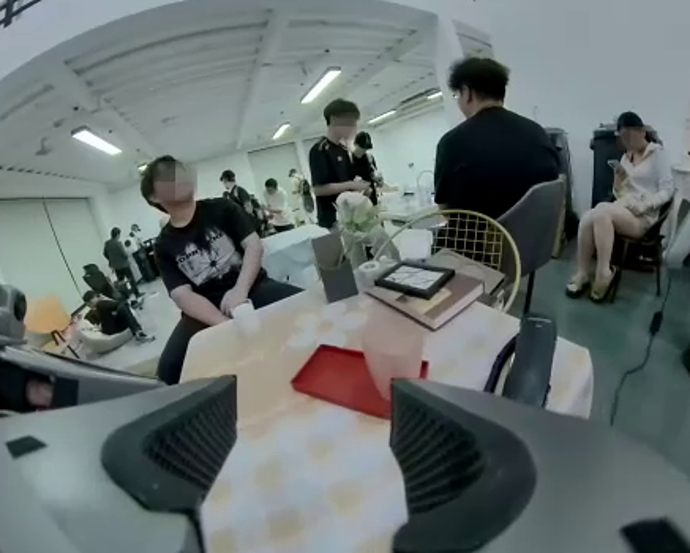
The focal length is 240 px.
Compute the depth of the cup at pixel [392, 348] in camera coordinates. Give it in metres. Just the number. 0.29
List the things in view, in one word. People, table, tablecloth, tray, cup, book, flowers, chairs, lights, cable, gripper
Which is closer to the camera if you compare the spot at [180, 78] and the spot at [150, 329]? spot at [180, 78]
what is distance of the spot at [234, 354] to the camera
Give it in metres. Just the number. 0.48
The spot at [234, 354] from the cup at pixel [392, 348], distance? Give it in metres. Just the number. 0.36
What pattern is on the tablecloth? It has a pale yellow and white checked pattern with flower shapes.
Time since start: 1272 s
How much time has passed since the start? 1272 s have passed since the start.
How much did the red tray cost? I can't tell the red tray's price from the photo.
